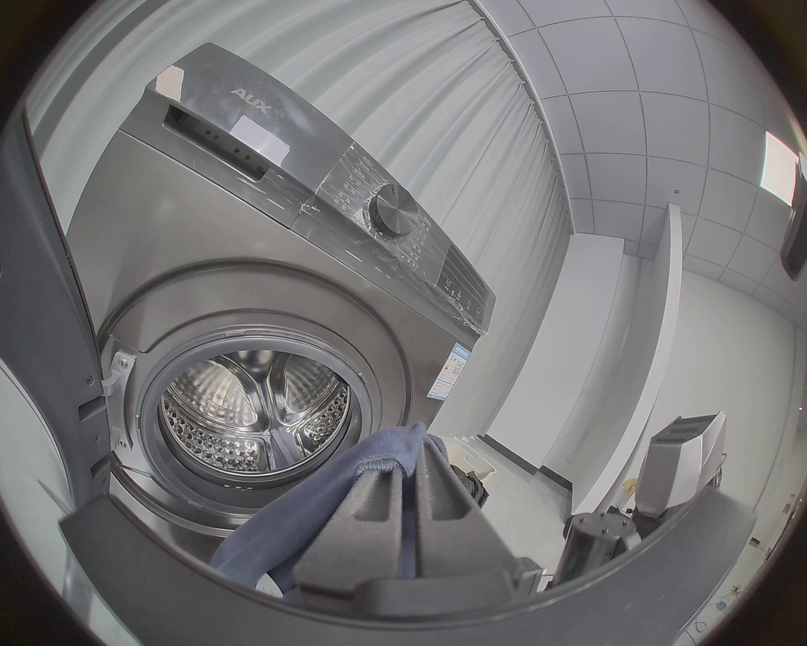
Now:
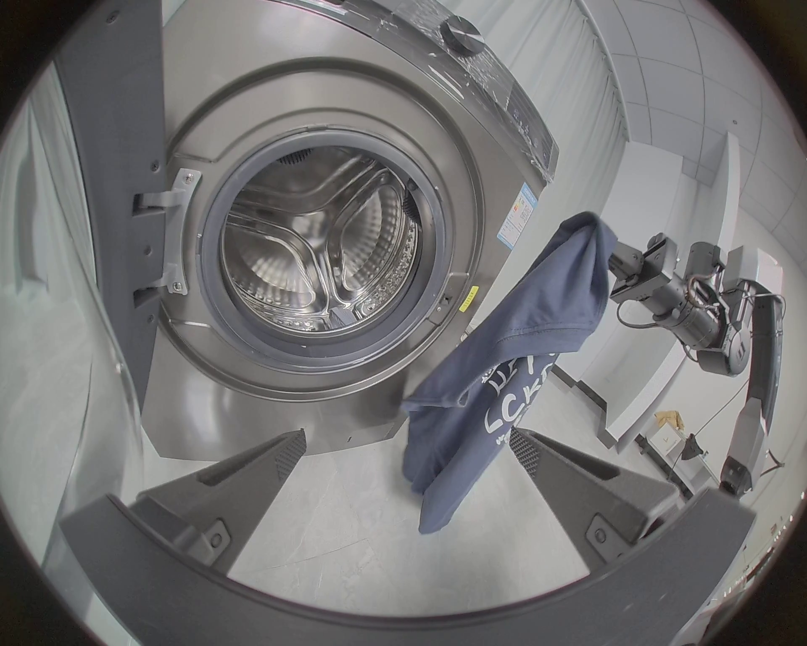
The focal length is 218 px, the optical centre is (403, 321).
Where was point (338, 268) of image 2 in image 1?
[280, 394]
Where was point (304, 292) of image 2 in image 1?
[247, 412]
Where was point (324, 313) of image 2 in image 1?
[265, 434]
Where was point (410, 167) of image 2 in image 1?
[332, 361]
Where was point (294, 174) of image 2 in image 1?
hidden
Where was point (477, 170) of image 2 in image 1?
[403, 348]
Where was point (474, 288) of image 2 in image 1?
hidden
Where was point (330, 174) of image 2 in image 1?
hidden
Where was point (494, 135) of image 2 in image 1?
[423, 312]
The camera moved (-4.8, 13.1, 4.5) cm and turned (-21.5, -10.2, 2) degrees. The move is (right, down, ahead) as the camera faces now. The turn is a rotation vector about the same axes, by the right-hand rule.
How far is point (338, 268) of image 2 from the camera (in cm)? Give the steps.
Same point in image 1: (280, 394)
Lens distortion: too large to triangulate
Depth by eye ≈ 55.3 cm
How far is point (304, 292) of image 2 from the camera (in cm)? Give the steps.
Same point in image 1: (247, 412)
Lens distortion: too large to triangulate
Depth by eye ≈ 54.4 cm
